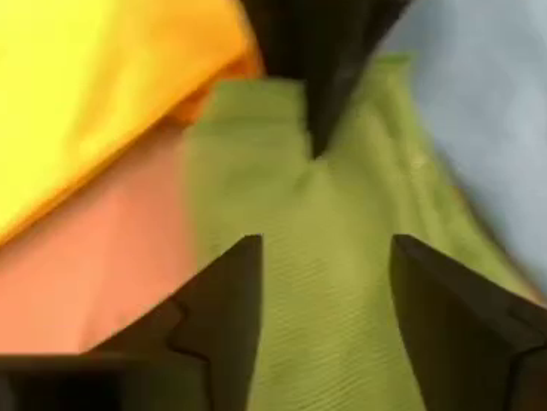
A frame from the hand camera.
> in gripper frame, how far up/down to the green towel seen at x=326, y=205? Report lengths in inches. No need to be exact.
1 inch down
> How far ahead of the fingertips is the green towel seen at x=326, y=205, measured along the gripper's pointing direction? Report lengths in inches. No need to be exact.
around 3 inches
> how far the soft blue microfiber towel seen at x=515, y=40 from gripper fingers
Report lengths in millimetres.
around 196 millimetres
